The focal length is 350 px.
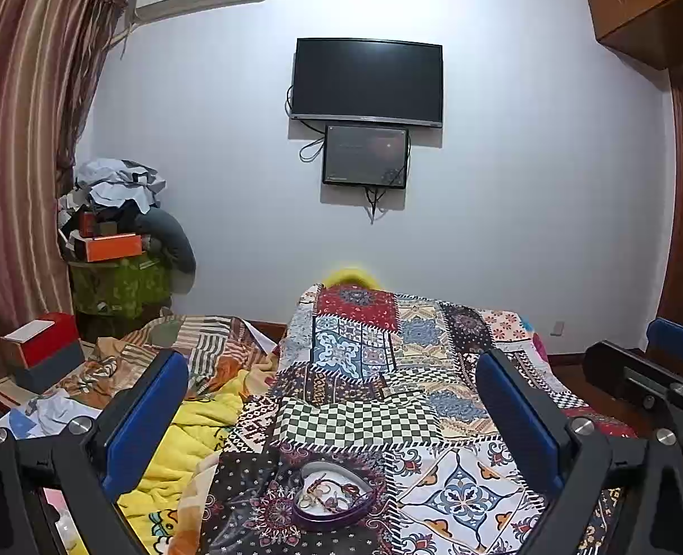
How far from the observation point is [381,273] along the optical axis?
1764mm

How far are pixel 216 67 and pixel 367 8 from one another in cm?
87.4

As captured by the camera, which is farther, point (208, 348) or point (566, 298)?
point (566, 298)

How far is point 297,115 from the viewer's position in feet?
4.989

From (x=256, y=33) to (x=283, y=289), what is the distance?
4.624 ft

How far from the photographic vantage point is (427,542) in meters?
0.310

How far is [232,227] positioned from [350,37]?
3.803 ft

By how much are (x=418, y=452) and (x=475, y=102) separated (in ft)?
5.386

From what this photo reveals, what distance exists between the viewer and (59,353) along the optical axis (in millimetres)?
846

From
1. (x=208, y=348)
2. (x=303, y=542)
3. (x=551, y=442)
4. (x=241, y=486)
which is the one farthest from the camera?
(x=208, y=348)

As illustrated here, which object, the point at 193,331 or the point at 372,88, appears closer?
the point at 193,331

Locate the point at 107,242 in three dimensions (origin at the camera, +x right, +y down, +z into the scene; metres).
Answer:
(-1.046, -0.141, 1.285)

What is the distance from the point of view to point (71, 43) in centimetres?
117.6

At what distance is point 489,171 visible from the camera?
1.582 meters

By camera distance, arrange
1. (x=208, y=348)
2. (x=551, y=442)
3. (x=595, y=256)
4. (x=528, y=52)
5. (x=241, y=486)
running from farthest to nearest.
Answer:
(x=595, y=256) → (x=528, y=52) → (x=208, y=348) → (x=241, y=486) → (x=551, y=442)

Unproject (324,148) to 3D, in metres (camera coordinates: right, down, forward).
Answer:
(-0.076, -0.604, 1.549)

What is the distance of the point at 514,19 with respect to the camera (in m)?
1.346

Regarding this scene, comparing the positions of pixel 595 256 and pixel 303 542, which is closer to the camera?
pixel 303 542

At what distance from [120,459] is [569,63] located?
2.281 m

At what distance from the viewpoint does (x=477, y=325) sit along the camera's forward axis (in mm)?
989

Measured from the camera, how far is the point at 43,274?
1.234 meters

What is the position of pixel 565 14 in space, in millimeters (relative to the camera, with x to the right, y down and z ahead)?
(1383, -1548, 1290)

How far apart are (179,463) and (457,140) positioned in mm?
1693
